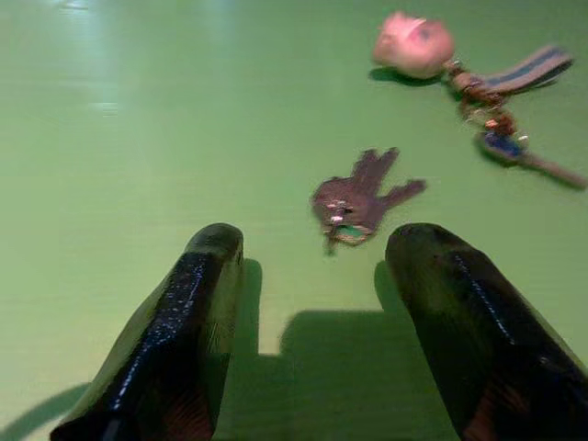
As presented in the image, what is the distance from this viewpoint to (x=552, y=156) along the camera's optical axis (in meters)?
0.15

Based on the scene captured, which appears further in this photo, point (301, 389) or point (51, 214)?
point (51, 214)

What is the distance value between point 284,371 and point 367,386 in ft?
0.07

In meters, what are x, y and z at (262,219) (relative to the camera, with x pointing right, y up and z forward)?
(-0.011, -0.001, 0.123)

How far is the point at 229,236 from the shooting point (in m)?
0.10

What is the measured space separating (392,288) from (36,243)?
10.8cm

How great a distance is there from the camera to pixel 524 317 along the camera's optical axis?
0.06 metres

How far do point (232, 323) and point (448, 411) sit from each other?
0.05 metres

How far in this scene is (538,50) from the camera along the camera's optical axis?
0.19 m

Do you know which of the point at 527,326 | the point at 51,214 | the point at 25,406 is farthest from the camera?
the point at 51,214

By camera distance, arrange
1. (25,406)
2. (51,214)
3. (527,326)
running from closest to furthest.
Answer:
(527,326), (25,406), (51,214)

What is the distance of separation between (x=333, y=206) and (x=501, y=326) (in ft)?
0.23

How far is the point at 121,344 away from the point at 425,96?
15.7cm

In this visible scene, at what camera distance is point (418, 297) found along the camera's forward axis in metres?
0.09

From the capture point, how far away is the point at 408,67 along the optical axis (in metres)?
0.17

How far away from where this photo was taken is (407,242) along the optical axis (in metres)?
0.10

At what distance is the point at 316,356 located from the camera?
3.83 inches

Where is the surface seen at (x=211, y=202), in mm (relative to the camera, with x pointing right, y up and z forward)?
(-29, 5, 127)

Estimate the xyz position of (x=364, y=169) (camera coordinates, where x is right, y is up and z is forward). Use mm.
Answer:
(25, 18, 137)

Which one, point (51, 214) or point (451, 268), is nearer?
point (451, 268)

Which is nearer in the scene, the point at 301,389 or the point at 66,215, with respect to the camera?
the point at 301,389

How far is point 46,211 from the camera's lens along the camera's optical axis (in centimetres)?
11.9
